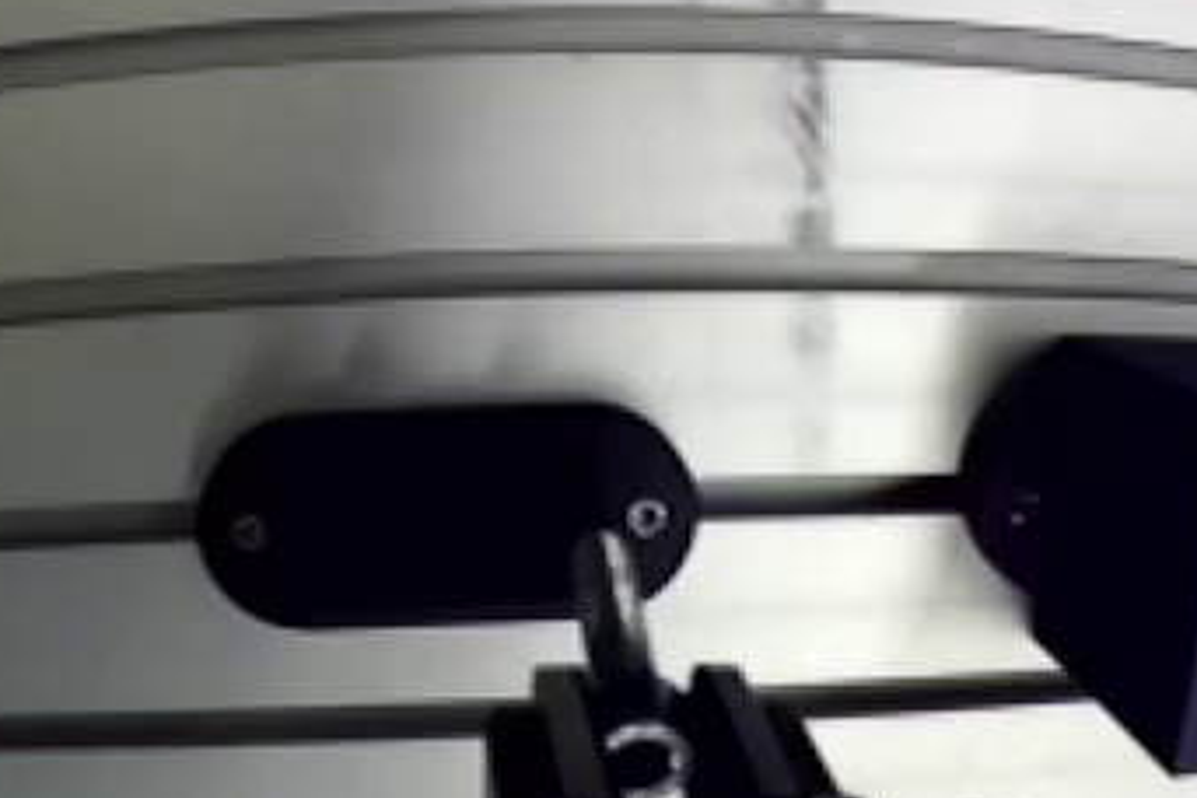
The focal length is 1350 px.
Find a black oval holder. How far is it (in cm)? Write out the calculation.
Location: (397, 512)
Edge pixels: (193, 524), (700, 504)
Size in the image = sqrt((700 - 193)^2 + (524 - 504)^2) = 507 px
Real size: about 10.6 cm
Distance from the camera = focal length * real size / size in the image = 1350 * 10.6 / 507 = 28.2 cm
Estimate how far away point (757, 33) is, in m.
0.254
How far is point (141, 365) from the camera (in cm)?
27.6
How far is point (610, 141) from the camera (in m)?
0.257
